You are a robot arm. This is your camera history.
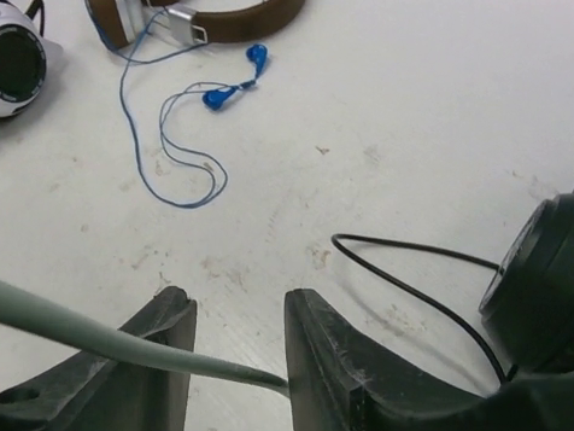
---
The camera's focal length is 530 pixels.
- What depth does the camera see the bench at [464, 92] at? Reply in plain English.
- 437 millimetres.
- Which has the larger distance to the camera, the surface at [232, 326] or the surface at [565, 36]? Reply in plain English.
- The surface at [565, 36] is more distant.
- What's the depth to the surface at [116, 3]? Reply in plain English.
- I'd say 480 millimetres.
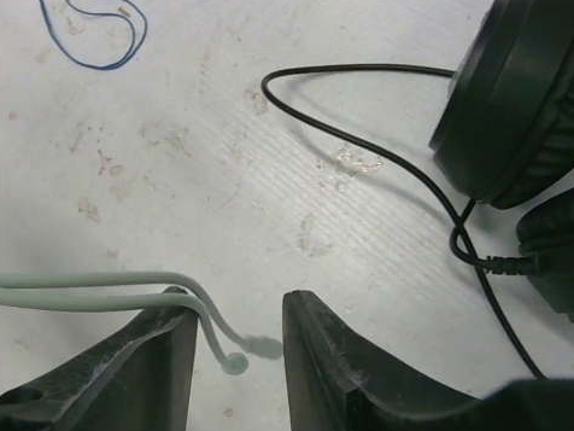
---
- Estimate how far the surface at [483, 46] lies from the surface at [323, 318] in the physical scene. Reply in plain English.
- 148 millimetres or so.
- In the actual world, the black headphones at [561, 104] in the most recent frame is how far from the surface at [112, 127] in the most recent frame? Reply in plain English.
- Around 265 millimetres.
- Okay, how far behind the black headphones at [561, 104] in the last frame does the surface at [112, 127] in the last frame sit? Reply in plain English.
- Around 156 millimetres deeper.
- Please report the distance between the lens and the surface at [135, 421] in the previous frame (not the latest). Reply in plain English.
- I'd estimate 82 millimetres.
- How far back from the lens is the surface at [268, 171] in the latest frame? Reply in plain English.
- Approximately 318 millimetres.
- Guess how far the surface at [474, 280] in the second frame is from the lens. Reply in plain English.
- About 282 millimetres.
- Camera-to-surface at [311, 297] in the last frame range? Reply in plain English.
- It's about 134 millimetres away.
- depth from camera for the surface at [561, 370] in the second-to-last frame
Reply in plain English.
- The depth is 256 millimetres.
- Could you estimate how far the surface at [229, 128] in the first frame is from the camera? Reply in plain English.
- The camera is 447 millimetres from the surface at [229, 128] in the first frame.
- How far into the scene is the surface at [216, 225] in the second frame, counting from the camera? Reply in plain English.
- Roughly 319 millimetres from the viewpoint.
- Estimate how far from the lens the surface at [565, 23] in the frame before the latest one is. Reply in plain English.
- Maybe 466 millimetres.
